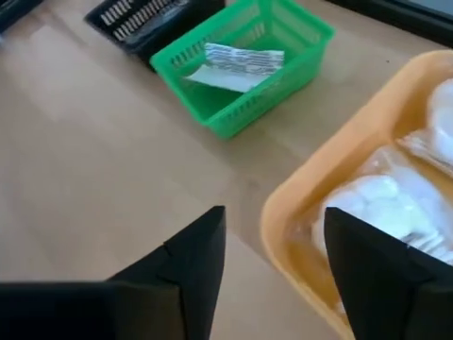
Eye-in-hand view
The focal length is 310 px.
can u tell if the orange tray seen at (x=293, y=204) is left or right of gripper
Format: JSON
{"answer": "right"}
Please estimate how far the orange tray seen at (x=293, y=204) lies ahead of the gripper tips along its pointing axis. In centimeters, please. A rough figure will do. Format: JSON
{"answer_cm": 10}
